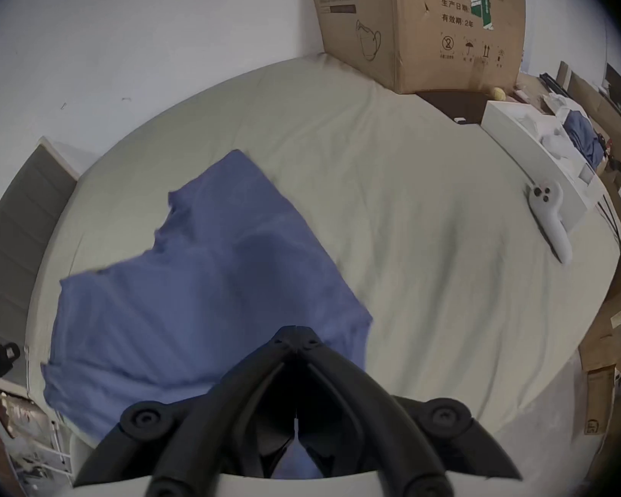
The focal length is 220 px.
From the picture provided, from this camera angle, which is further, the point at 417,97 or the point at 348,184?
the point at 417,97

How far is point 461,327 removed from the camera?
0.179 metres

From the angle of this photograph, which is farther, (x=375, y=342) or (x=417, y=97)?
(x=417, y=97)

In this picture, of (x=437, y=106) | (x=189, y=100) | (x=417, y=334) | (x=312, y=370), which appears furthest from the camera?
(x=189, y=100)

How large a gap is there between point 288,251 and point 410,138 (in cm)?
28.7

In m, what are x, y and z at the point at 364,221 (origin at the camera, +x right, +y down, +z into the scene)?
(0.066, -0.032, 0.255)

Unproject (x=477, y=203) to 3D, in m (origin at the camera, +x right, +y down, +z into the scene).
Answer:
(0.234, -0.059, 0.241)

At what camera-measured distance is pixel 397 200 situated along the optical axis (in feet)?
0.858

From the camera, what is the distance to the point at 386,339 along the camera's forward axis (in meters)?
0.191

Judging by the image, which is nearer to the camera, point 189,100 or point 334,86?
point 334,86

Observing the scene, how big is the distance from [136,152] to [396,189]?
0.787 m

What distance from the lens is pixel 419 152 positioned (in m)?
0.298

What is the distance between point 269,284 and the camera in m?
0.230

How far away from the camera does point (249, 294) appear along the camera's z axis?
0.229m

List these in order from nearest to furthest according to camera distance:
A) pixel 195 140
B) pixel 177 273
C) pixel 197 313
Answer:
1. pixel 197 313
2. pixel 177 273
3. pixel 195 140

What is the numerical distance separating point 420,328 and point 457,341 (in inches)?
1.76

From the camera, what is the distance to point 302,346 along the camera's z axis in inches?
3.30

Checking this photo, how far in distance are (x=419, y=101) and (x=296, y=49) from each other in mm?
669

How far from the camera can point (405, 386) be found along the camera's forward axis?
0.544ft

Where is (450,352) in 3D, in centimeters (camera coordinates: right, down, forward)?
(14.0, 10.3, 17.1)

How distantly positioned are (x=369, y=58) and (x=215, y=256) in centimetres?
63.7

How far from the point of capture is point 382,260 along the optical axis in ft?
0.752

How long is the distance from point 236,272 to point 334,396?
8.09 inches
